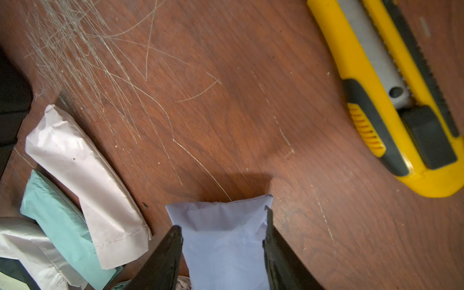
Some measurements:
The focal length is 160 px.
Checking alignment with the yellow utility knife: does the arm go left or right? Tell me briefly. My answer: right.
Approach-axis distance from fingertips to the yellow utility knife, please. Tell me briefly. Around 0.7 in forward.
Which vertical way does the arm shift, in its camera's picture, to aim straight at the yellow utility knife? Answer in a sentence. It's up.
